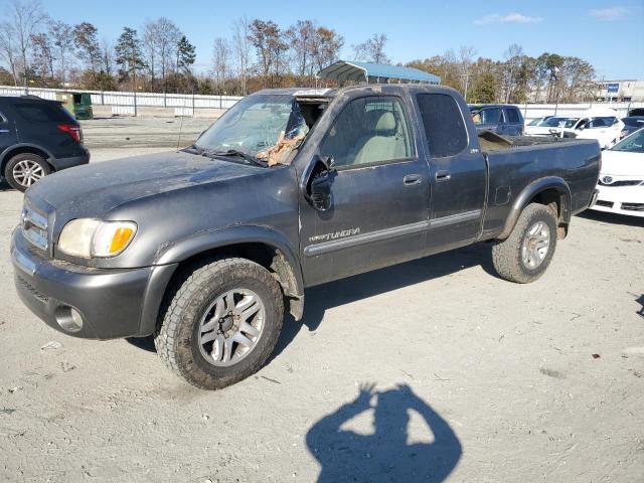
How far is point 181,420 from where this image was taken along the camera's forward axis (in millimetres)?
2951

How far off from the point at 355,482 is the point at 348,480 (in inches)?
1.4

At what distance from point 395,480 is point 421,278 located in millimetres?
3061

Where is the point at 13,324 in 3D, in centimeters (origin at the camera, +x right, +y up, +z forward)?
(-245, -66, 402)

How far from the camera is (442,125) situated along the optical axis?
4.27 m

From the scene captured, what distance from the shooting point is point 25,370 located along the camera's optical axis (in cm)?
338

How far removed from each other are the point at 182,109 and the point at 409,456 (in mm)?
44431

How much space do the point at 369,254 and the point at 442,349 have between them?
35.9 inches

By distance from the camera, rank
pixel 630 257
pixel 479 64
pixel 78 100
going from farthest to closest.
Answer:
pixel 479 64, pixel 78 100, pixel 630 257

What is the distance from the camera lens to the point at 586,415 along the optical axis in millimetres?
3072

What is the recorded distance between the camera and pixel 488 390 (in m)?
3.30

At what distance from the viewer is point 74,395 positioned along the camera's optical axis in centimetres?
315

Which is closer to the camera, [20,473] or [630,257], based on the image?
[20,473]

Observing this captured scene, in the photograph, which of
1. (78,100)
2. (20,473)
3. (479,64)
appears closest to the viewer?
(20,473)

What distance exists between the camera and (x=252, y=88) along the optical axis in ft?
200

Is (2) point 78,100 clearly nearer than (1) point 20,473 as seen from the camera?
No

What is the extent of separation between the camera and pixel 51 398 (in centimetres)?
310

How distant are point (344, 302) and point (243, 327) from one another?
160cm

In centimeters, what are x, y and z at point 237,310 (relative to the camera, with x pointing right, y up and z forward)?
(-54, -44, 324)

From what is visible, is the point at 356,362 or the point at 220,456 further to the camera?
the point at 356,362

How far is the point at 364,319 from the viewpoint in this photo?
433cm

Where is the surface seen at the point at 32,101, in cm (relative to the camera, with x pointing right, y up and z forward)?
(-505, 245, 883)

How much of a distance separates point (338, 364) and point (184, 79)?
65.2 metres
